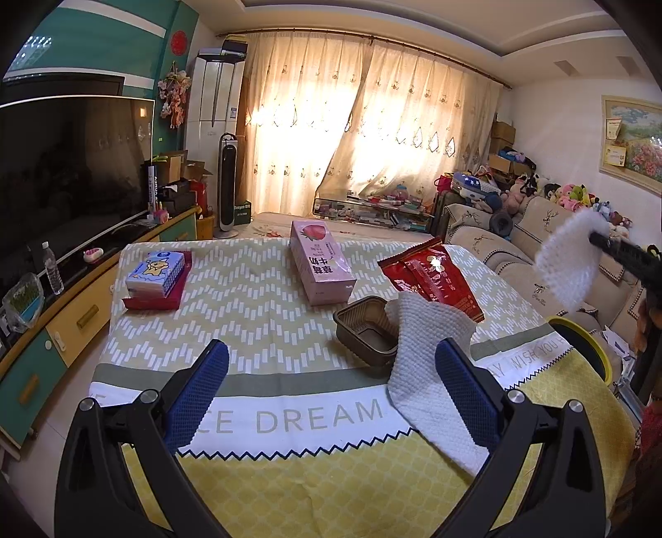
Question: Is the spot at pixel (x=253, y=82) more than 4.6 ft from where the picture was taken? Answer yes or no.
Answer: Yes

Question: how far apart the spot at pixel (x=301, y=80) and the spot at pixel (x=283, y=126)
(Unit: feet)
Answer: 1.9 ft

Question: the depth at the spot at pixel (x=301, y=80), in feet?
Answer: 7.0 ft

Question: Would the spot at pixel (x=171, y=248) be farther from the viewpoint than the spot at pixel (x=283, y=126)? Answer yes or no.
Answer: No

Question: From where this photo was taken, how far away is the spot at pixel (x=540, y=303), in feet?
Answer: 3.2 ft

